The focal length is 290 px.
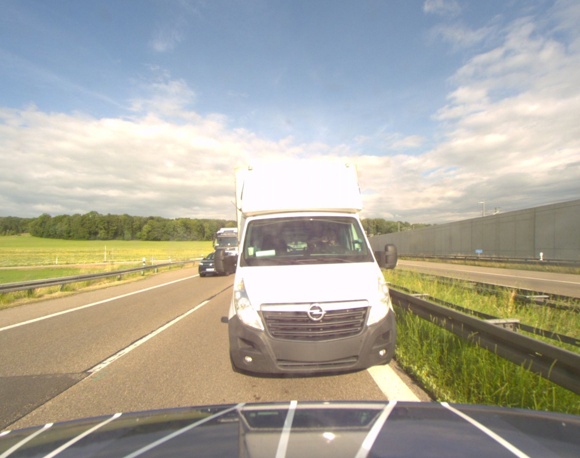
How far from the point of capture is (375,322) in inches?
119

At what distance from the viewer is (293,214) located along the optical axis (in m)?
4.35

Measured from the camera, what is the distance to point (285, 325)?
2954 millimetres

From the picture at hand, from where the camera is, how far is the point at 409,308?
463 centimetres

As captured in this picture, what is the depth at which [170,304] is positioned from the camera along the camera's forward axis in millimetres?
9800

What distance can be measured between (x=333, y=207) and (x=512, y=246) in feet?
121

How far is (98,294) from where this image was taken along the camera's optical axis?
13.1 m

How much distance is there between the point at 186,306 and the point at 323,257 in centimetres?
616

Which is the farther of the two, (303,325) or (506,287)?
(506,287)

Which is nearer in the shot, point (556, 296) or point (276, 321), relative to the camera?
point (276, 321)

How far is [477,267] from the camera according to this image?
26.6 meters

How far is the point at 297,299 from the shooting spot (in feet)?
10.2

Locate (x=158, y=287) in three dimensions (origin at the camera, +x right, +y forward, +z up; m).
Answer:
(-6.78, 15.05, -3.03)

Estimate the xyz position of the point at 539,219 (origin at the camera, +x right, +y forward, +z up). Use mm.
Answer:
(24680, 28778, 891)

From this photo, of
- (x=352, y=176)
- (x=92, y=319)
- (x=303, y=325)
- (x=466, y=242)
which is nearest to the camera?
(x=303, y=325)

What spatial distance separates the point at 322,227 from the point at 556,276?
2030cm

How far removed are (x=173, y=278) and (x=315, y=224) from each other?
58.1 feet

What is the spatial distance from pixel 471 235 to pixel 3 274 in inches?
2526

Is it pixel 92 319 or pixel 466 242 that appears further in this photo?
pixel 466 242

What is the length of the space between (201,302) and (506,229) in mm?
36150

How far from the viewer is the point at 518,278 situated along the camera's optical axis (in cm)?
1642

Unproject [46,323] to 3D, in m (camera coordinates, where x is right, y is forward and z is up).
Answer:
(-6.41, 7.62, -2.50)

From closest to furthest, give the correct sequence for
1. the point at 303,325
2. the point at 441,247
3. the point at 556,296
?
the point at 303,325, the point at 556,296, the point at 441,247
